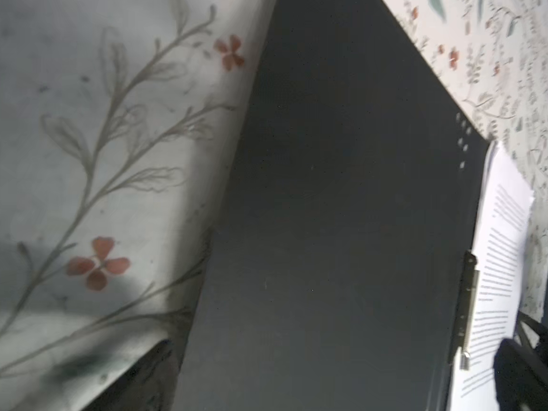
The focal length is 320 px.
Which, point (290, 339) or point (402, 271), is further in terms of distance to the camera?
point (402, 271)

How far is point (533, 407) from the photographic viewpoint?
0.070 metres

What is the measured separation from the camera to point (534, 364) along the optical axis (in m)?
0.072

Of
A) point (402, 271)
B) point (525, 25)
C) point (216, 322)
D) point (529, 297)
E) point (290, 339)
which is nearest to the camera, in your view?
point (216, 322)

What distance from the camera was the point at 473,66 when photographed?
0.244 m

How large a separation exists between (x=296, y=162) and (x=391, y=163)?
0.073m

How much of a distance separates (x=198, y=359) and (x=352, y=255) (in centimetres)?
8.3

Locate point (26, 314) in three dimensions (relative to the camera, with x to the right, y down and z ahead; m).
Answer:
(-0.060, 0.025, 0.097)

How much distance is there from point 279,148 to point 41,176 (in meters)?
0.071

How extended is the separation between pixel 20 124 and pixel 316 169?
0.095 metres

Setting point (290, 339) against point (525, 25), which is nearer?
point (290, 339)

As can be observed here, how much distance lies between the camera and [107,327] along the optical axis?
108 millimetres

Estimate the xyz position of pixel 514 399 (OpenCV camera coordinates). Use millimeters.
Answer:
(63, 48, 78)

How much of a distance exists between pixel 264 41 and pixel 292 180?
2.06 inches

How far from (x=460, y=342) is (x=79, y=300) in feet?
0.972

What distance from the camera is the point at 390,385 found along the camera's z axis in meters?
0.208

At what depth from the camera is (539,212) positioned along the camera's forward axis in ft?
1.542

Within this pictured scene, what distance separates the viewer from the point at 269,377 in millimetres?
140

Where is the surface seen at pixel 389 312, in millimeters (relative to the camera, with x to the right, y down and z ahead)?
(73, 62, 195)

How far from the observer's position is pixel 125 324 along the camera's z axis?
4.34 inches

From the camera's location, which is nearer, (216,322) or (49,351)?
(49,351)

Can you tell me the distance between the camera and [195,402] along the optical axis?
4.78 inches

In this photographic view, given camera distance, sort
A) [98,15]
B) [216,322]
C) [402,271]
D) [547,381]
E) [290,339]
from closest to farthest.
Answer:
[547,381], [98,15], [216,322], [290,339], [402,271]
